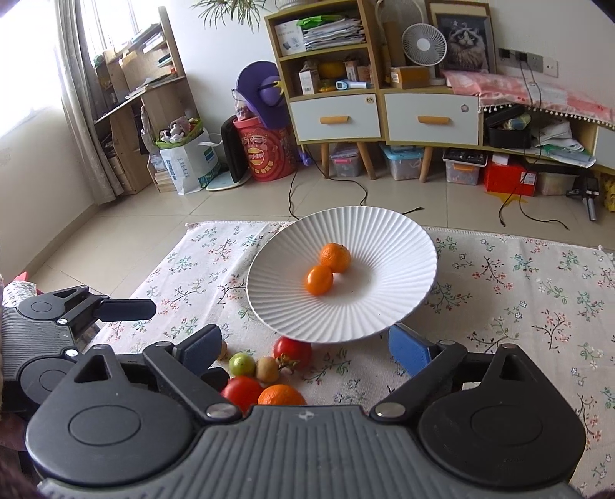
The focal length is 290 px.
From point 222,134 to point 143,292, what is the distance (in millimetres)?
1052

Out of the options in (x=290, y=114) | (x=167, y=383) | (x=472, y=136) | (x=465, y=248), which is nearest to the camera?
(x=167, y=383)

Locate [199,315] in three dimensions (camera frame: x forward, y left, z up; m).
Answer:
(0.351, 0.138, -0.072)

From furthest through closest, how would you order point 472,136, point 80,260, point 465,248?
point 80,260
point 472,136
point 465,248

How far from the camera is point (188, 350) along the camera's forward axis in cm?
9.6

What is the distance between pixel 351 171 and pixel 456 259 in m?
0.99

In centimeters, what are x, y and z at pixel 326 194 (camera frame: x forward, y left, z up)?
(118.8, -9.2, 28.2)

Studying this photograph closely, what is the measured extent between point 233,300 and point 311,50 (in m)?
1.01

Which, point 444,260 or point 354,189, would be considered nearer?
point 444,260

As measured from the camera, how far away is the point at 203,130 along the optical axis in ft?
4.85

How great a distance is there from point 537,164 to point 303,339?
1146 mm

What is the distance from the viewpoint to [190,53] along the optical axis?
49.34 inches

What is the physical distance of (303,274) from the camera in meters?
0.34

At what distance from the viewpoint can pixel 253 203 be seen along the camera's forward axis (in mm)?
1284

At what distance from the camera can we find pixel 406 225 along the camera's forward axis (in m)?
0.33

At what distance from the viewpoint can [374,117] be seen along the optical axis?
0.97 m

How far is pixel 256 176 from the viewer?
142.4cm

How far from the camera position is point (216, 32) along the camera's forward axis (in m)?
1.11

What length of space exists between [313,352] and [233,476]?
24.7 centimetres

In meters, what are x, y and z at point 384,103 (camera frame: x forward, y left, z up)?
(0.921, -0.297, 0.587)

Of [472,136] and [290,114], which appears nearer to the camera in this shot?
[472,136]

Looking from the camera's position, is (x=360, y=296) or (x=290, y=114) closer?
(x=360, y=296)

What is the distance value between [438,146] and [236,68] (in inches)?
43.04
